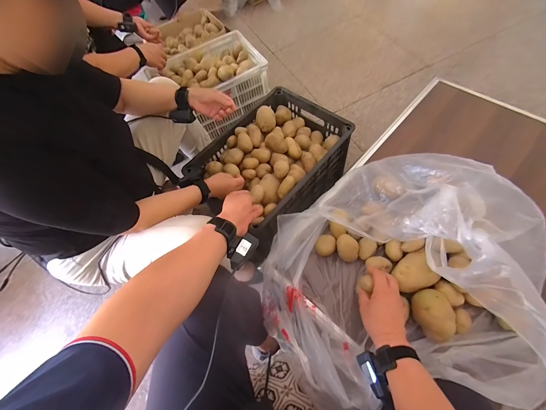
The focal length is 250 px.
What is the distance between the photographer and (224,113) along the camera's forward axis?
75.0cm

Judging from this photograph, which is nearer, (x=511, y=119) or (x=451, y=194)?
(x=451, y=194)

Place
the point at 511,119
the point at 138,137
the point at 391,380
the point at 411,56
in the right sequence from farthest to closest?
the point at 411,56, the point at 511,119, the point at 138,137, the point at 391,380

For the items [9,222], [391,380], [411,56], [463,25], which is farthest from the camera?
[463,25]

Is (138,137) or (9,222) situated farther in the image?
(138,137)

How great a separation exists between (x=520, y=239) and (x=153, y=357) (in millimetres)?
768

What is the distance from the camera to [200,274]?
399 mm

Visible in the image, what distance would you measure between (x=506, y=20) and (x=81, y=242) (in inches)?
105.40

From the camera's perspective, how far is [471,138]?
80.8 cm

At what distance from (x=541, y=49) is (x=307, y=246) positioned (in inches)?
83.26

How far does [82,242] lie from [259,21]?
1844mm

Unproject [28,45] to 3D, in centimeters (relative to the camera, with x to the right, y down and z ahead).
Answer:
(-41.6, -27.0, 43.0)

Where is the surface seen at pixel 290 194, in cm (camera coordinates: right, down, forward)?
(5.3, -3.2, 75.2)

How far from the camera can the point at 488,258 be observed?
1.357 feet

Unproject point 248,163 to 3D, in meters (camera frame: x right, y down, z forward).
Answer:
(-0.081, -0.137, 0.826)

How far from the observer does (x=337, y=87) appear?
138.5 centimetres

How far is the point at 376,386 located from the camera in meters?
0.431

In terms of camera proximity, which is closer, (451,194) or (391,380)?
(391,380)

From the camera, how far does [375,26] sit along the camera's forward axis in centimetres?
163.7

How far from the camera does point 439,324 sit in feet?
1.685

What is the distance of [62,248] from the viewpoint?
593mm

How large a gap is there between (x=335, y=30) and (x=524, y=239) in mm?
1564

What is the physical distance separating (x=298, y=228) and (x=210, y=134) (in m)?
0.800
